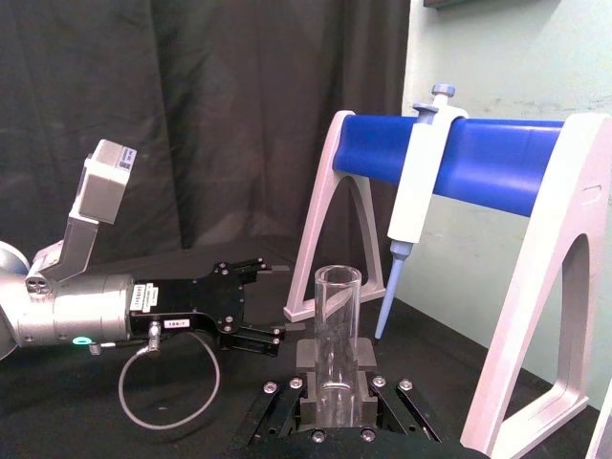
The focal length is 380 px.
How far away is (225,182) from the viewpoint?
782 millimetres

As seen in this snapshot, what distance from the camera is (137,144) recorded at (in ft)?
2.187

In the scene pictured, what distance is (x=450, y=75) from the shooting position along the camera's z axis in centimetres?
74.5

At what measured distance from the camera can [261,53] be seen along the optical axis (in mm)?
723

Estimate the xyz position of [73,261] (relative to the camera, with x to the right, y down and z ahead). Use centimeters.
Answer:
(-17.0, 2.3, 27.4)

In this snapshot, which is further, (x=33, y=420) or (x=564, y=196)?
(x=33, y=420)

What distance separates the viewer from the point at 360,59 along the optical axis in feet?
2.530

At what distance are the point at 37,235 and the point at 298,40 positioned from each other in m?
0.600

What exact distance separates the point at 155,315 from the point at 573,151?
33.2 centimetres

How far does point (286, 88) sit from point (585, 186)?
62.0cm

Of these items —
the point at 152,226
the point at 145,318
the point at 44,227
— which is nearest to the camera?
the point at 145,318

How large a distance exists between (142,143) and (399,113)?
53.8 centimetres

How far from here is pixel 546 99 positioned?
2.020 ft

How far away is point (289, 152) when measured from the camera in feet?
2.676

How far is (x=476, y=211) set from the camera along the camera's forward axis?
2.547ft

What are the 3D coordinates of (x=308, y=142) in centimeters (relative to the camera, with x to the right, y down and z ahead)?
(0.7, -19.0, 82.2)
